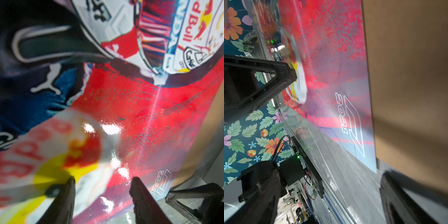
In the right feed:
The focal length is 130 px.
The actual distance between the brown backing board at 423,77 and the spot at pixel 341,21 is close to 5.6cm.
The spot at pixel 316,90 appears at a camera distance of 13.9cm.
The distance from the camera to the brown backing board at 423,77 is 5.2cm.
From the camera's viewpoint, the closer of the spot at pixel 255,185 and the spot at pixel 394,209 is the spot at pixel 394,209.
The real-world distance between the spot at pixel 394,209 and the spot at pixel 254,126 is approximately 62.7cm.
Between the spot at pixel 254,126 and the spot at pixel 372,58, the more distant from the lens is the spot at pixel 254,126.
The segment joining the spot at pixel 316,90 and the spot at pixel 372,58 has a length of 8.2cm.
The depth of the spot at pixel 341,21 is 7.6cm.
